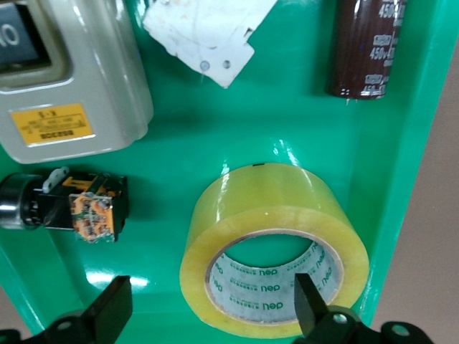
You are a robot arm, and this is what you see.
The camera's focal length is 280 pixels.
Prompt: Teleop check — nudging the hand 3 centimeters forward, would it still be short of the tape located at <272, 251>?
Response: Yes.

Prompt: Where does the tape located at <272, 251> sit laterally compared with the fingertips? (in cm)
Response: Right by 4.2 centimeters.

